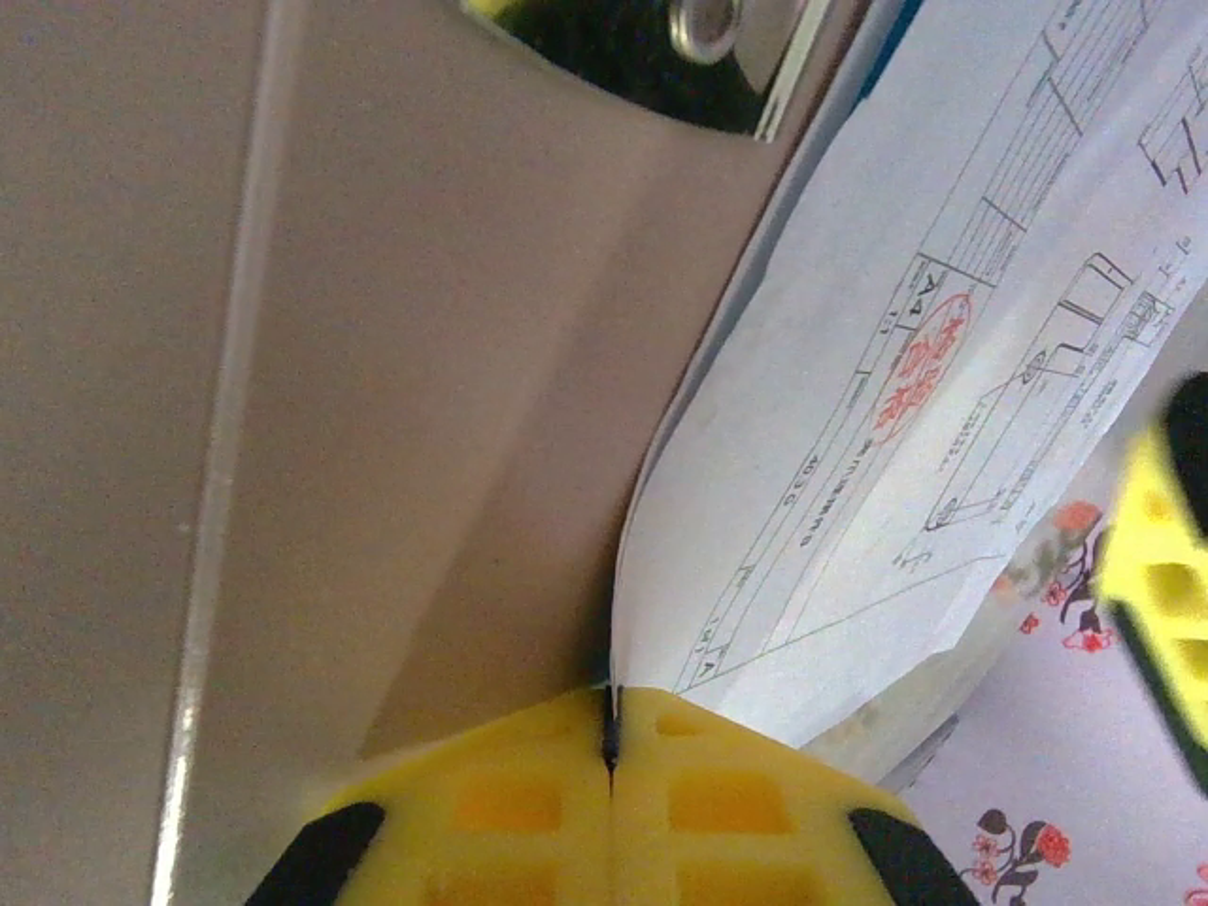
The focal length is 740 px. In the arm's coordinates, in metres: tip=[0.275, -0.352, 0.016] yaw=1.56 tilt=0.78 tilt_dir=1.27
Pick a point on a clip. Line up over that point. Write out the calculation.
Clip: at (727, 38)
Going straight down, the gripper lands at: (610, 682)
Offset right in the picture ≈ 0.009 m
Offset up in the picture ≈ 0.073 m
Picture right, in the arm's axes = (cos(yaw), sin(yaw)) = (cos(1.56), sin(1.56)) = (0.011, 1.000)
Picture up, in the arm's axes = (-sin(yaw), cos(yaw)) = (-1.000, 0.011)
Move = offset right * picture right + offset up * picture up = 0.009 * (0.011, 1.000) + 0.073 * (-1.000, 0.011) = (-0.073, 0.010) m
Goal = tip + move = (0.275, -0.352) + (-0.073, 0.010) = (0.202, -0.342) m
Length of the move = sqrt((-0.073)^2 + 0.010^2) = 0.074 m
Lined up already (within 0.02 m)? 0.074 >= 0.02, so no
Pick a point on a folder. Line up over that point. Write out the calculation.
Folder: at (378, 378)
Going straight down, the gripper lands at: (610, 682)
Offset right in the picture ≈ -0.021 m
Offset up in the picture ≈ 0.058 m
Picture right, in the arm's axes = (cos(yaw), sin(yaw)) = (cos(1.56), sin(1.56)) = (0.011, 1.000)
Picture up, in the arm's axes = (-sin(yaw), cos(yaw)) = (-1.000, 0.011)
Move = offset right * picture right + offset up * picture up = -0.021 * (0.011, 1.000) + 0.058 * (-1.000, 0.011) = (-0.058, -0.020) m
Goal = tip + move = (0.275, -0.352) + (-0.058, -0.020) = (0.217, -0.372) m
Length of the move = sqrt((-0.058)^2 + (-0.020)^2) = 0.061 m
Lined up already (within 0.02 m)? 0.061 >= 0.02, so no
